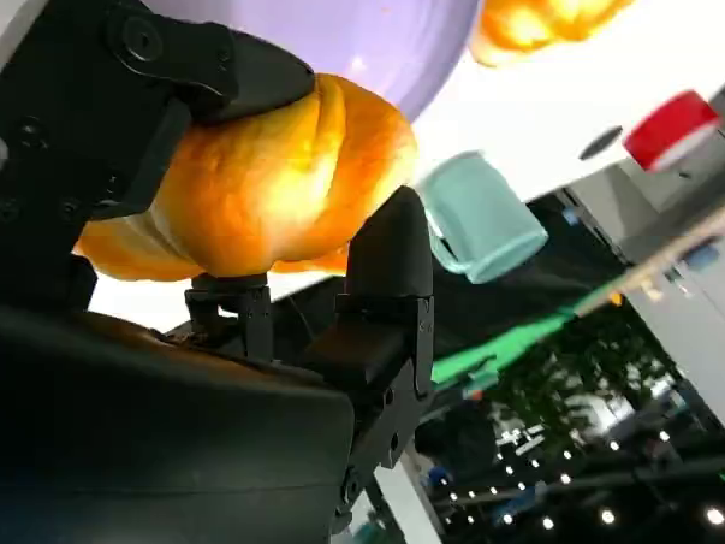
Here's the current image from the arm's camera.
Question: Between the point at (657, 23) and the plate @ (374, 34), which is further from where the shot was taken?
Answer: the point at (657, 23)

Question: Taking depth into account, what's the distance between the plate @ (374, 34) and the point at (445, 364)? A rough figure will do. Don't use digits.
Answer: seventy-three centimetres

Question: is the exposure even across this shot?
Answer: no, some bright areas are blown out to white while other parts are very dark.

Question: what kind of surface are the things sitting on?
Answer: they're on a bright white tabletop.

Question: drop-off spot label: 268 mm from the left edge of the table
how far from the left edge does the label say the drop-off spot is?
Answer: the label says it's 268 mm from the left edge of the table.

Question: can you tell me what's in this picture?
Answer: a black robotic gripper is around a golden-brown bread roll, with a purple dish, a light teal mug and a red and white object nearby.

